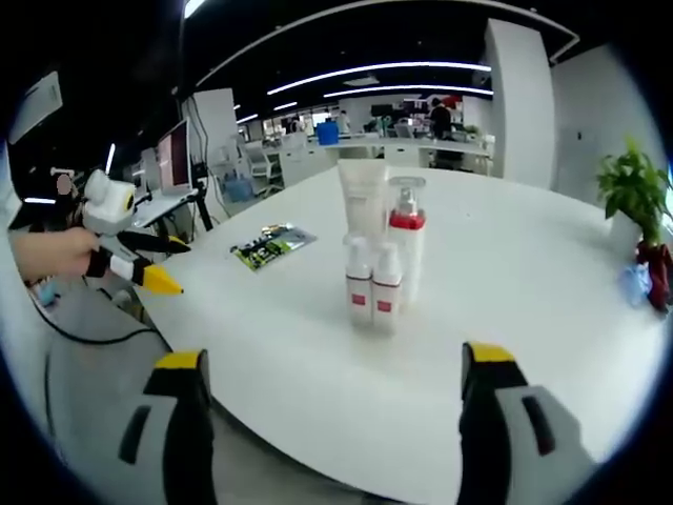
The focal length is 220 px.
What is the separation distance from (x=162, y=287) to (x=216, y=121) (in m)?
4.78

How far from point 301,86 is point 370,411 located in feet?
19.64

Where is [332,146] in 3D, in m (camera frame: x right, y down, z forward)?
(-0.020, -1.322, 2.586)

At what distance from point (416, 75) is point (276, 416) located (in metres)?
6.05

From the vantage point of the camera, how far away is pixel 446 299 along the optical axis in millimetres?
279

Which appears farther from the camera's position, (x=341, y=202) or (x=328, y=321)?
(x=341, y=202)

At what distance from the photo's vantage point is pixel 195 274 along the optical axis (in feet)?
1.37

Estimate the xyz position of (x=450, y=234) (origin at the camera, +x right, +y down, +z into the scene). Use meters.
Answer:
(0.250, -0.036, 0.428)

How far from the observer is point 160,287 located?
0.18 metres

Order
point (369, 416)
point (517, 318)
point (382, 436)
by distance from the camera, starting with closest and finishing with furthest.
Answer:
point (382, 436), point (369, 416), point (517, 318)

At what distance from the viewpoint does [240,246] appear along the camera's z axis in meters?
0.49

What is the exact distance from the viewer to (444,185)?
28.82 inches

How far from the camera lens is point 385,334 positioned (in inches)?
9.79

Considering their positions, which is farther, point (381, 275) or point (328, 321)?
point (328, 321)

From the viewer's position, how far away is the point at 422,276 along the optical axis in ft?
1.08

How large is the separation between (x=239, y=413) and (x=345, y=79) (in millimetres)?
5961

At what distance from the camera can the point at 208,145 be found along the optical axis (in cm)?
349.0

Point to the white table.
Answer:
(546, 317)
